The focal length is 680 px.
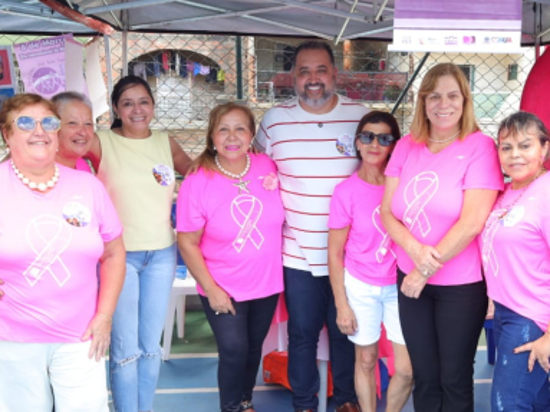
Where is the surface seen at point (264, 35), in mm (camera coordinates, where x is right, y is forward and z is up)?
(-73, 5389, 1347)

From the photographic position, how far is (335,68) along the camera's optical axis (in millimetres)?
3119

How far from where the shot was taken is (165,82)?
12611 millimetres

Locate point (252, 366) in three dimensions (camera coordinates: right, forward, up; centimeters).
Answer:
(-11, 328, -78)

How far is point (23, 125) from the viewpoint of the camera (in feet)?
7.69

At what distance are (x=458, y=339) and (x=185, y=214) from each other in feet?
4.19

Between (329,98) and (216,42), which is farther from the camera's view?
(216,42)

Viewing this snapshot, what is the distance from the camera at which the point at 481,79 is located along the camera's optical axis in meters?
14.8

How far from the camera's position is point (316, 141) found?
3029 mm

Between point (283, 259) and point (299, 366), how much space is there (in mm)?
543

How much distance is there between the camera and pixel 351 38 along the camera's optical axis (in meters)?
5.15

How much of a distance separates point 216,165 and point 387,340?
4.22 ft

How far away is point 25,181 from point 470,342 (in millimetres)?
1727

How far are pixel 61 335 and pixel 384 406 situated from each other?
1.95 metres

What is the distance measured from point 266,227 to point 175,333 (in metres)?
2.29

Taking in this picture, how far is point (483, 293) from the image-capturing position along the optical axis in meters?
2.53

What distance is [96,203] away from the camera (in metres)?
2.48

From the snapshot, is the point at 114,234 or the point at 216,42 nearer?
the point at 114,234

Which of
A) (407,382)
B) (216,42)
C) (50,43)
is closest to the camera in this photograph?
(407,382)

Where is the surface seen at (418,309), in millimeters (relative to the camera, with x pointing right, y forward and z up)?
(570, 2632, -410)

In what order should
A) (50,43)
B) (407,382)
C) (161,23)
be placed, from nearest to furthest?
(407,382)
(50,43)
(161,23)

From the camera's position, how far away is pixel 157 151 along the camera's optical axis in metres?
3.09

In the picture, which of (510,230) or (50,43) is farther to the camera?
(50,43)
